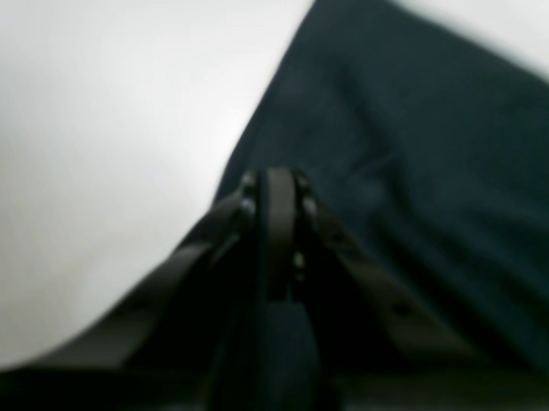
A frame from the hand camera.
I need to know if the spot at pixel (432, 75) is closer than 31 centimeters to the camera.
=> Yes
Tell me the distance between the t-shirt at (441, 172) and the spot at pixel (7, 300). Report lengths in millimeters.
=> 205 millimeters
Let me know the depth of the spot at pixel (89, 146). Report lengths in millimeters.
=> 139 millimeters
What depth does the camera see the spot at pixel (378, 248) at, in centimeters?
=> 15 centimeters
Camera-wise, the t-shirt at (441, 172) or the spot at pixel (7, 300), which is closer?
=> The spot at pixel (7, 300)
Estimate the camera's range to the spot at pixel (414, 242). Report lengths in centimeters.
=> 15 centimeters
